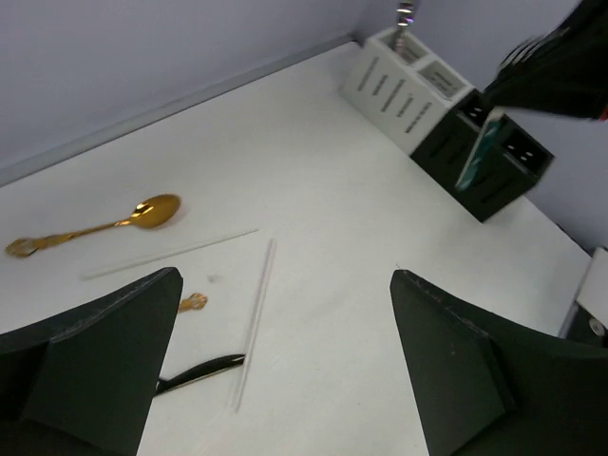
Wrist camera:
The gap between the jaw tips and the gold spoon near x=158, y=211 is about 39cm.
